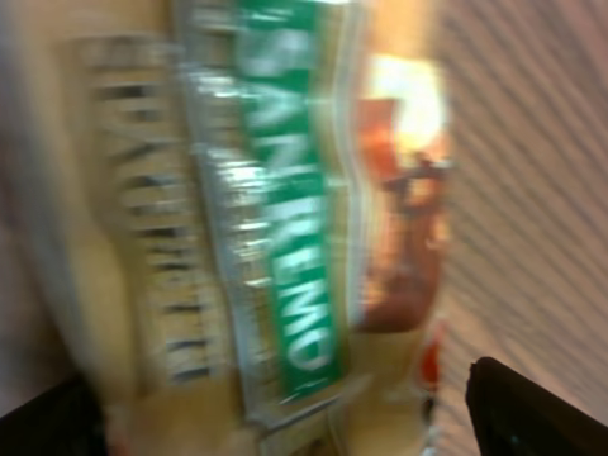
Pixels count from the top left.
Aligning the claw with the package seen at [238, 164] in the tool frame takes 0.012 metres left and 0.049 metres up.
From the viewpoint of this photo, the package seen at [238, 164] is 0.078 metres away.
